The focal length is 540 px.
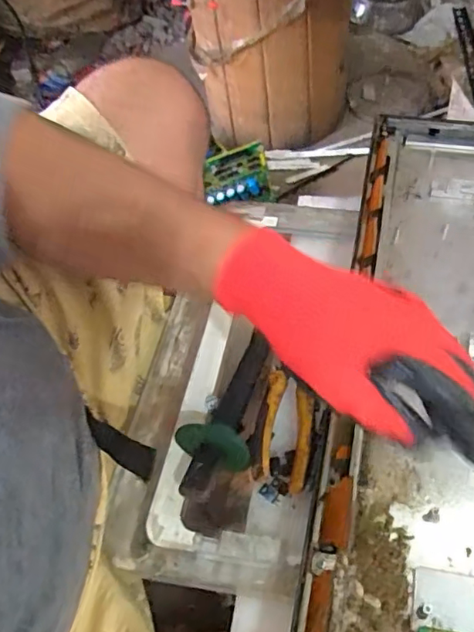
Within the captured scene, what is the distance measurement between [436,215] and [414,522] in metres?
0.319

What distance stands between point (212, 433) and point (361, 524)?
13.5 cm

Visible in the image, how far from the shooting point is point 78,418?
1.238ft

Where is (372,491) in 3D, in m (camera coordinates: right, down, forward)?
(0.106, 0.136, 0.419)

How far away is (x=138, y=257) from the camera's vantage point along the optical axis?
35.9cm

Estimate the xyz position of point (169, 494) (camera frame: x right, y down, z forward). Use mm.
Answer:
(-53, 145, 462)

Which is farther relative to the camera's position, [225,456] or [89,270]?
[225,456]

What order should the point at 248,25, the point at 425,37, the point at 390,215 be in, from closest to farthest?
the point at 390,215
the point at 248,25
the point at 425,37

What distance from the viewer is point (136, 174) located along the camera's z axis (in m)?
0.366

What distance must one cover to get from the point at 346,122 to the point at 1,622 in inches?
41.45

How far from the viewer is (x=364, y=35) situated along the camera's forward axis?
50.52 inches

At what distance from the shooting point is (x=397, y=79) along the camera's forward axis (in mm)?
1215

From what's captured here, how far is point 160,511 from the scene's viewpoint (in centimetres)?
45.5

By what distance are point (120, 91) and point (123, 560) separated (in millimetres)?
386

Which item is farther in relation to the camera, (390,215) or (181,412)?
(390,215)

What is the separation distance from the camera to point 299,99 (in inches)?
38.99

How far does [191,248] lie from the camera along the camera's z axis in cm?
32.8

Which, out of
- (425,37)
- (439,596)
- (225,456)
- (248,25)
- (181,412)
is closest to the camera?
(439,596)

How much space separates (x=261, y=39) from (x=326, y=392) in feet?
2.559

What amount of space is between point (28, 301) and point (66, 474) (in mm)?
178

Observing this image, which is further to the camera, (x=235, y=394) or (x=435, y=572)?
(x=235, y=394)

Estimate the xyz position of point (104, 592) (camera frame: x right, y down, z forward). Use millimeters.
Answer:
(-96, 204, 426)

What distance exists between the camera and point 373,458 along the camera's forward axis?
17.01 inches
